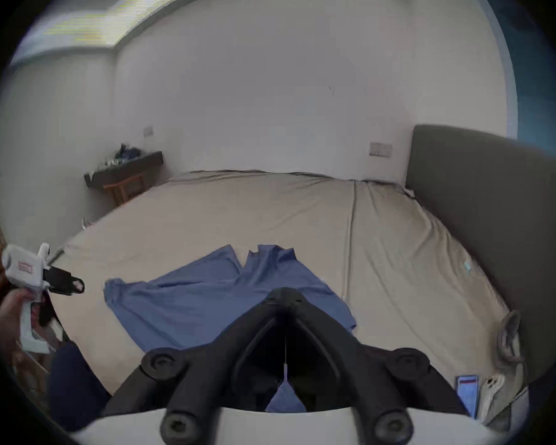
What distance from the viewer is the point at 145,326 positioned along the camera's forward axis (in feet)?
0.968

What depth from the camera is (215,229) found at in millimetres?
671

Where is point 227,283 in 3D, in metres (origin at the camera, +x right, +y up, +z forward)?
(-0.134, -0.162, 0.444)

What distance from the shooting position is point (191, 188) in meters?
1.102

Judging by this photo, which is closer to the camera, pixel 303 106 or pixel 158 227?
pixel 158 227

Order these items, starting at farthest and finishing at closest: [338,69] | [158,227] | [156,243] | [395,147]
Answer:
[395,147], [338,69], [158,227], [156,243]

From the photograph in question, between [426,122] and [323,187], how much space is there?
0.983m

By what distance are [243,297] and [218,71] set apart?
1.547 meters

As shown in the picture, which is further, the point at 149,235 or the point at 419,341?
the point at 149,235

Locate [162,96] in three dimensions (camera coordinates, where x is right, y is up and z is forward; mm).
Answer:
(-1112, 1179, 1168)

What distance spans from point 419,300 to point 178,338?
600 millimetres

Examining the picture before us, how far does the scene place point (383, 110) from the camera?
37.16 inches

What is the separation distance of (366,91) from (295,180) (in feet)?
2.759

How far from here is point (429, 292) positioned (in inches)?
14.24

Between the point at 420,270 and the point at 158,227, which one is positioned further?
the point at 158,227

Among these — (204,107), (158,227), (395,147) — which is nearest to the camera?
(158,227)

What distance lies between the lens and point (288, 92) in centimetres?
103.6

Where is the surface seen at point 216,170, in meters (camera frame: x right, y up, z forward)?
(-0.546, 0.453, 1.463)

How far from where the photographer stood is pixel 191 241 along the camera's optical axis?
0.599m

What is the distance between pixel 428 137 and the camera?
75.1 cm

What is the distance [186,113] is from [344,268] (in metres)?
1.653

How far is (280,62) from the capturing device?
3.015 feet

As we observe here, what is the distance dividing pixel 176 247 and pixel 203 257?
13.4 cm
